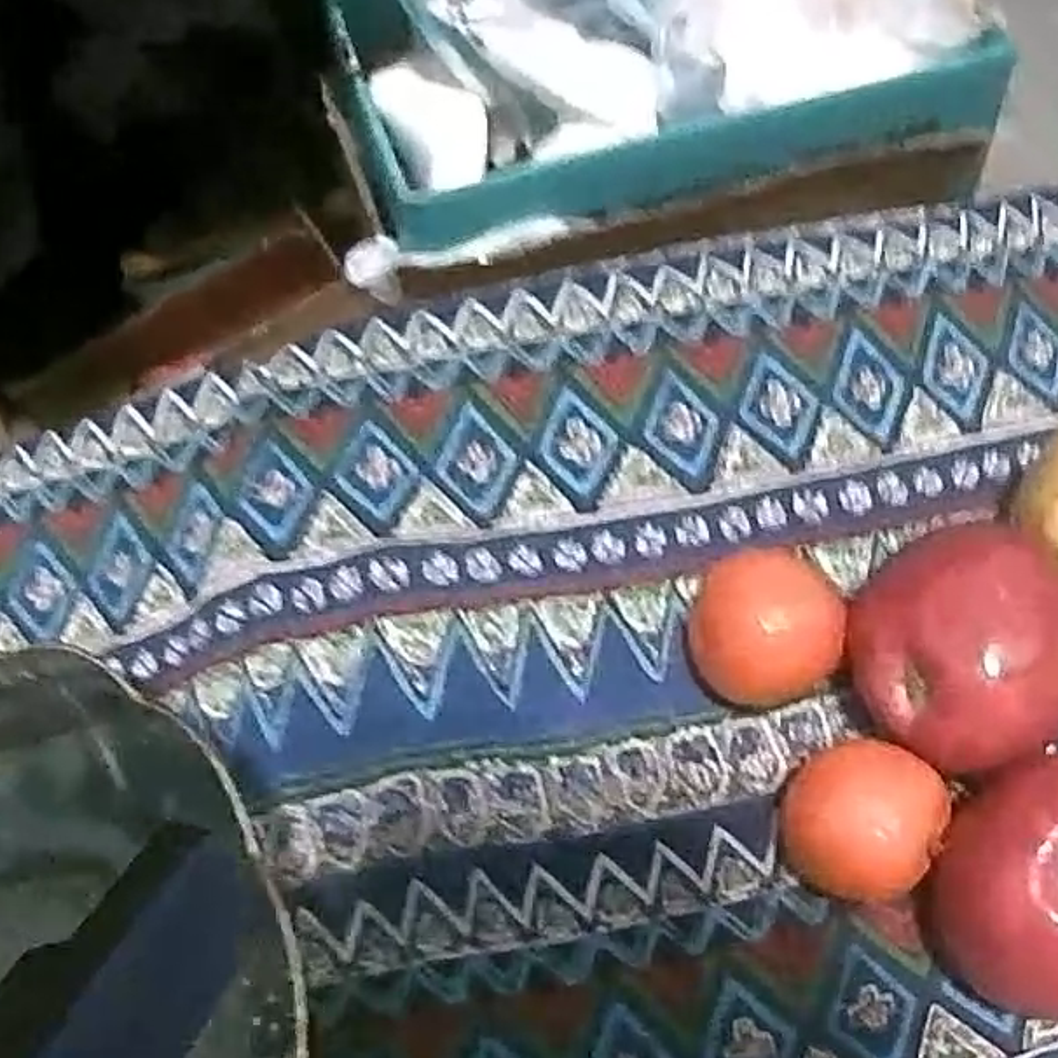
Taking image rows numbered from the bottom, is the row of the red fruit @ (x=971, y=639) minus the row of the orange fruit @ (x=865, y=812) negative or positive? Format: JSON
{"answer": "positive"}
Which side should I shove the red fruit @ (x=971, y=639) from, left or right, so it slides out of the frame across the more distant side edge? Format: JSON
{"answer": "right"}
